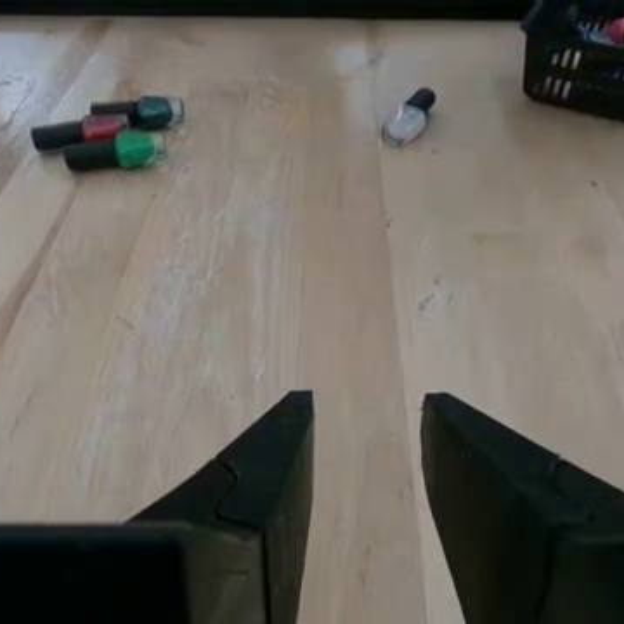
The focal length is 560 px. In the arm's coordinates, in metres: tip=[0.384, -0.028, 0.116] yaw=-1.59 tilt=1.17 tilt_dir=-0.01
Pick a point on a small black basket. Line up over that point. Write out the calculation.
Small black basket: at (614, 51)
Spot straight below the gripper: (346, 611)
Error right in the image ≈ 0.182 m
Error up in the image ≈ 0.312 m
Image right, in the arm's axes = (cos(yaw), sin(yaw)) = (cos(-1.59), sin(-1.59)) = (-0.019, -1.000)
Image up, in the arm's axes = (-sin(yaw), cos(yaw)) = (1.000, -0.019)
Move = error right * image right + error up * image up = 0.182 * (-0.019, -1.000) + 0.312 * (1.000, -0.019) = (0.309, -0.188) m
Target = tip + move = (0.384, -0.028) + (0.309, -0.188) = (0.693, -0.216) m
Length of the move = sqrt(0.309^2 + (-0.188)^2) = 0.362 m
Already lined up (within 0.02 m)? 0.362 >= 0.02, so no
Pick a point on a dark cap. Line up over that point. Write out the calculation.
Dark cap: at (423, 101)
Spot straight below the gripper: (346, 611)
Error right in the image ≈ 0.065 m
Error up in the image ≈ 0.319 m
Image right, in the arm's axes = (cos(yaw), sin(yaw)) = (cos(-1.59), sin(-1.59)) = (-0.019, -1.000)
Image up, in the arm's axes = (-sin(yaw), cos(yaw)) = (1.000, -0.019)
Move = error right * image right + error up * image up = 0.065 * (-0.019, -1.000) + 0.319 * (1.000, -0.019) = (0.318, -0.071) m
Target = tip + move = (0.384, -0.028) + (0.318, -0.071) = (0.702, -0.099) m
Length of the move = sqrt(0.318^2 + (-0.071)^2) = 0.326 m
Already lined up (within 0.02 m)? 0.326 >= 0.02, so no
